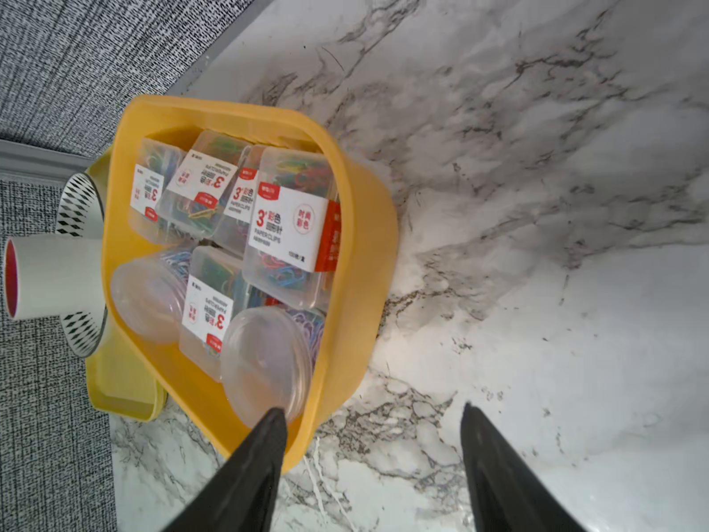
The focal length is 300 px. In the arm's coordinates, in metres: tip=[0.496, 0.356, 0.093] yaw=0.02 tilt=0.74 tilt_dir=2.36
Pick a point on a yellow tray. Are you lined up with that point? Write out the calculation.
Yellow tray: pixel (167, 119)
Spot straight below the gripper: (452, 365)
Offset right in the image ≈ -0.190 m
Offset up in the image ≈ 0.150 m
Image right, in the arm's axes = (cos(yaw), sin(yaw)) = (cos(0.02), sin(0.02)) = (1.000, 0.020)
Image up, in the arm's axes = (-sin(yaw), cos(yaw)) = (-0.020, 1.000)
Move = offset right × image right + offset up × image up = -0.190 × (1.000, 0.020) + 0.150 × (-0.020, 1.000) = (-0.193, 0.146) m
New position = tip + move = (0.496, 0.356) + (-0.193, 0.146) = (0.303, 0.502) m
Distance to move = √((-0.193)² + 0.146²) = 0.242 m
Lined up (within 0.02 m)? 0.242 ≥ 0.02, so no
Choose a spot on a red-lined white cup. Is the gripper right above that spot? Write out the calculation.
Red-lined white cup: pixel (52, 264)
Spot straight below the gripper: (452, 365)
Offset right in the image ≈ -0.391 m
Offset up in the image ≈ 0.052 m
Image right, in the arm's axes = (cos(yaw), sin(yaw)) = (cos(0.02), sin(0.02)) = (1.000, 0.020)
Image up, in the arm's axes = (-sin(yaw), cos(yaw)) = (-0.020, 1.000)
Move = offset right × image right + offset up × image up = -0.391 × (1.000, 0.020) + 0.052 × (-0.020, 1.000) = (-0.392, 0.044) m
New position = tip + move = (0.496, 0.356) + (-0.392, 0.044) = (0.104, 0.400) m
Distance to move = √((-0.392)² + 0.044²) = 0.394 m
Lined up (within 0.02 m)? 0.394 ≥ 0.02, so no
